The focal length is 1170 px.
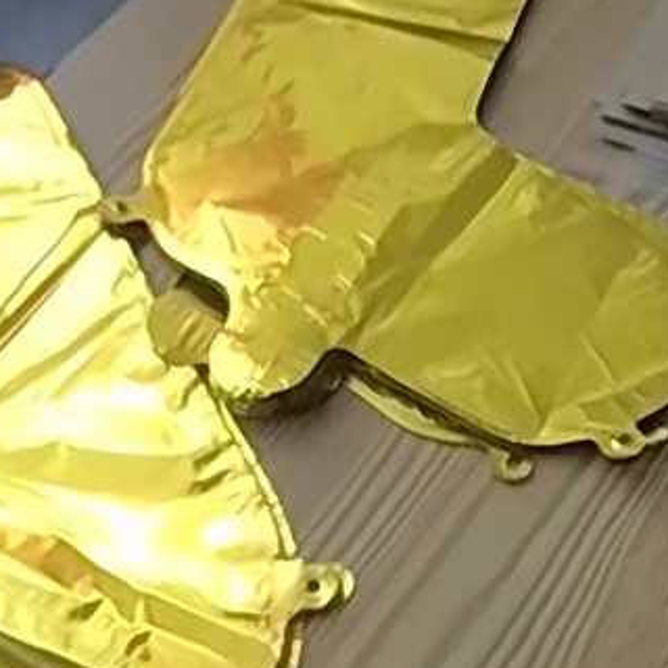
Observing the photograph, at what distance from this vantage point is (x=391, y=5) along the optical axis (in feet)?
1.865

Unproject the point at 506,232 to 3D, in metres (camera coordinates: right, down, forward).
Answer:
(0.070, -0.041, 0.469)

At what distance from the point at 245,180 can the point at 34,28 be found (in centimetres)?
21.7

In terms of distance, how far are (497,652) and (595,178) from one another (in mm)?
213

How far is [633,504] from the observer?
1.290 feet

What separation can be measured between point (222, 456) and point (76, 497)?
2.04 inches

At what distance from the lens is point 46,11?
65.4cm

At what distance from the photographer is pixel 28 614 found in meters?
0.400

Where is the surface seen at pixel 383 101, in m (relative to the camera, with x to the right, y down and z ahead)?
(0.023, -0.102, 0.518)

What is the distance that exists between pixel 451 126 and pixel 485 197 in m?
0.043

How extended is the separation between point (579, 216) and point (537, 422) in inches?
4.06

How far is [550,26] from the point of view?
21.48 inches

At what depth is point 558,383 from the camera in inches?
16.66

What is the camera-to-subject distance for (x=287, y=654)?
0.379 meters

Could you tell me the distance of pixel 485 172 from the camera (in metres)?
0.490

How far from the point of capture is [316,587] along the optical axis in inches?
15.29

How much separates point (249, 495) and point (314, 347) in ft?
0.197

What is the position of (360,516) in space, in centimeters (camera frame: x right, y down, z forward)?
(1.0, 6.4, 40.8)
